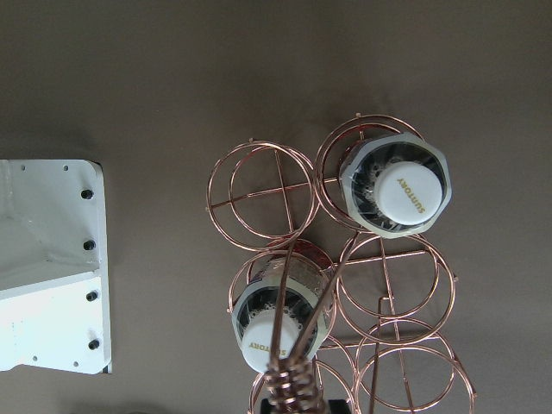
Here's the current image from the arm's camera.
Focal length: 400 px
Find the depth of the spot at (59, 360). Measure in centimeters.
49.6cm

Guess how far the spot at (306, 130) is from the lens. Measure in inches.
16.4in

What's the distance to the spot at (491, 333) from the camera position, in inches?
15.7in

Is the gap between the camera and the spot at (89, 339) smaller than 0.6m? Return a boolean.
True

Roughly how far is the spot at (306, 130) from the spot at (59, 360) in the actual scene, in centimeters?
41.1cm

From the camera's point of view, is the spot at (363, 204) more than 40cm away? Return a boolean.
False

